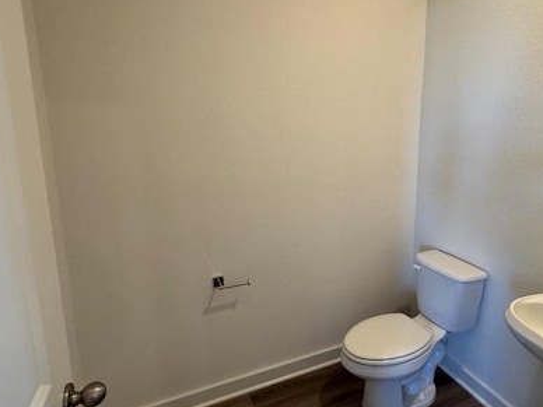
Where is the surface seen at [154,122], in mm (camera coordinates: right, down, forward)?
(-483, -361, 1614)

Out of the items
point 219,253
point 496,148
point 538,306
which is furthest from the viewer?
point 219,253

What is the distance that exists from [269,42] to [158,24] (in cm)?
47

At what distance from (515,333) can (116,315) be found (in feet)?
5.43

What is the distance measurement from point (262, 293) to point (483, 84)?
1576 millimetres

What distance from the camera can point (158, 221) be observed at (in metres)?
1.72

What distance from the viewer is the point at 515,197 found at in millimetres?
1405

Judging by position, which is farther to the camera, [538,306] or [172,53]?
[172,53]

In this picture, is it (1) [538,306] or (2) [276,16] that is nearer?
(1) [538,306]

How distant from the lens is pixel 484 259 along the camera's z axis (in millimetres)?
1608

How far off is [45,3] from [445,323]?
2261 mm

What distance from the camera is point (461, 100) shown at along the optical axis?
5.35 ft

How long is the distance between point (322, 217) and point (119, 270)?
1004mm

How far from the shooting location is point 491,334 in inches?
64.8

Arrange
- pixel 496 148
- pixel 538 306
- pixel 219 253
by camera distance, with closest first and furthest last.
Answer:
pixel 538 306 → pixel 496 148 → pixel 219 253

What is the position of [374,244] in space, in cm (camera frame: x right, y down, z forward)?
(66, 25, 207)

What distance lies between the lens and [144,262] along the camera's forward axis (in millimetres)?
1734

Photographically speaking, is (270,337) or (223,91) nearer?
(223,91)

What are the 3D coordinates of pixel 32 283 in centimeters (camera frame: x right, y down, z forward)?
(-40, 13, 69)

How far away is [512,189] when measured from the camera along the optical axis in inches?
55.6

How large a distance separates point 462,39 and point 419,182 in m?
0.85

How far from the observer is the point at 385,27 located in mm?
1769

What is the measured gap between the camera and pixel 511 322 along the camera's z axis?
109 centimetres
